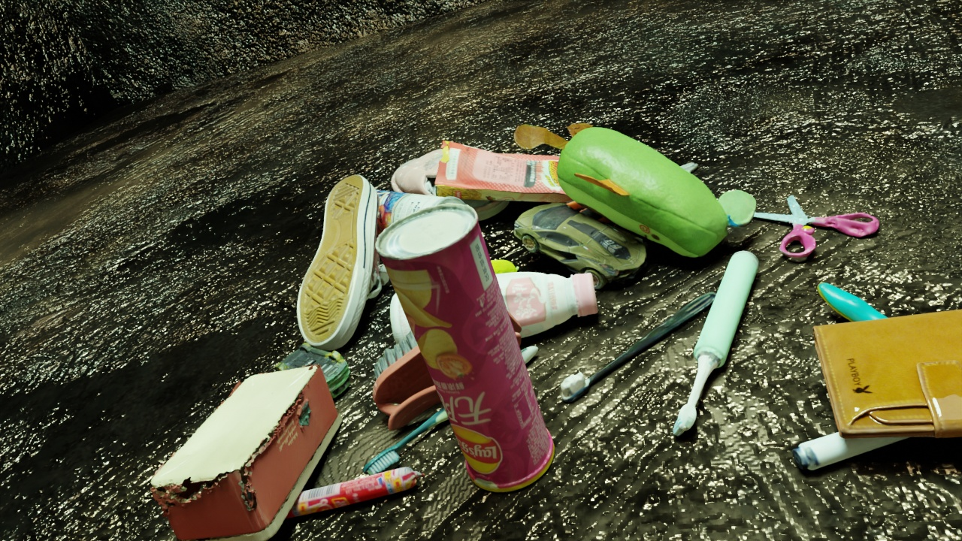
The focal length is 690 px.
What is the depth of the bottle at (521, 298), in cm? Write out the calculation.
Edge pixels: (389, 308), (597, 302)
Real size parallel to the image plane ≈ 20.3 cm
Apparent size = √((597 - 389)² + (308 - 302)²) = 208 px
Depth = focal length × real size / apparent size = 690 × 20.3 / 208 = 67.3 cm
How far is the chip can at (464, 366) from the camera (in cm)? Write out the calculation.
Edge pixels: (418, 211), (529, 484)
Real size parallel to the image plane ≈ 21.1 cm
Apparent size = √((529 - 418)² + (484 - 211)²) = 295 px
Depth = focal length × real size / apparent size = 690 × 21.1 / 295 = 49.4 cm
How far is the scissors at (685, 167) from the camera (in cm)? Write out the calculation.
Edge pixels: (571, 207), (697, 164)
Real size parallel to the image plane ≈ 15.9 cm
Apparent size = √((697 - 571)² + (207 - 164)²) = 133 px
Depth = focal length × real size / apparent size = 690 × 15.9 / 133 = 82.5 cm
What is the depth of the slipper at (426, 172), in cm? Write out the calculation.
Edge pixels: (398, 167), (508, 204)
Real size parallel to the image plane ≈ 17.1 cm
Apparent size = √((508 - 398)² + (204 - 167)²) = 116 px
Depth = focal length × real size / apparent size = 690 × 17.1 / 116 = 101.7 cm
